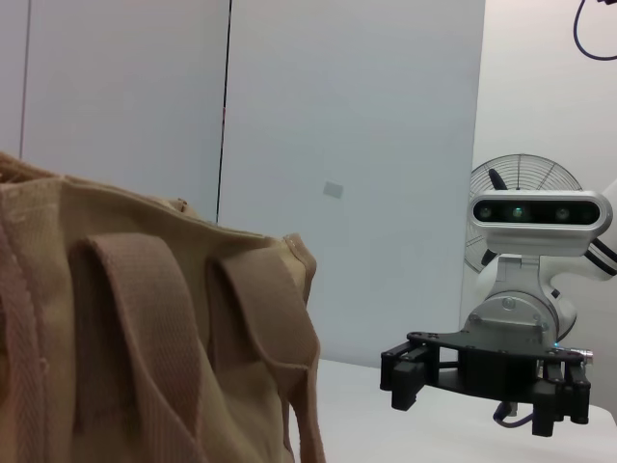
From the viewpoint, point (543, 170) is farther than point (201, 171) by approximately 0.526 m.
Measured point to point, point (359, 263) and point (438, 188) are 0.168 m apart.
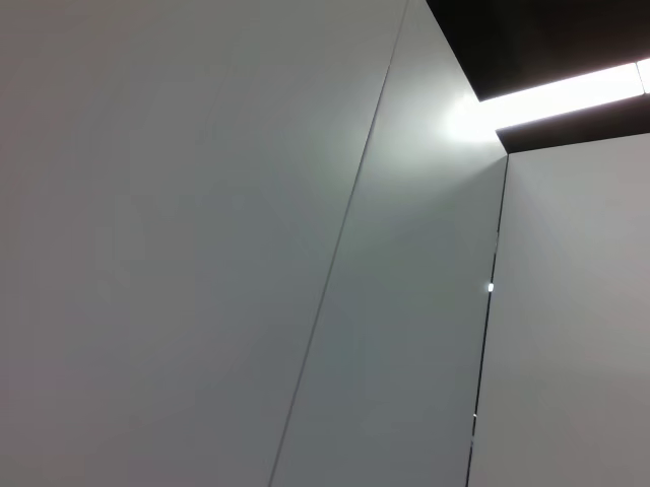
Measured point to point, point (525, 326) and point (52, 212) are 0.912 m apart.
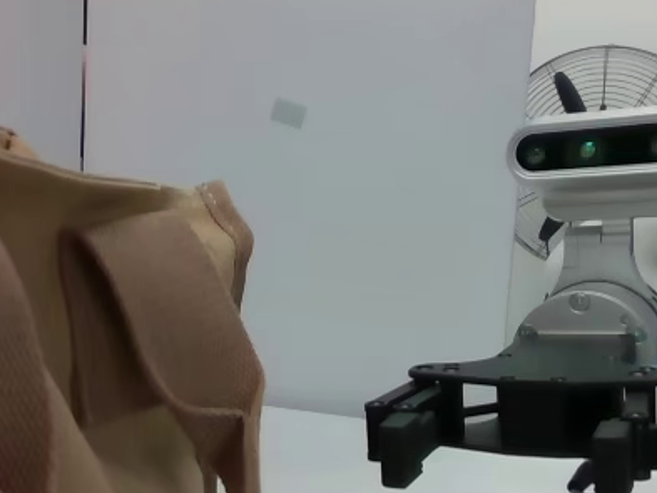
Measured point to point, point (171, 34) and point (82, 27) are 0.120 m apart.
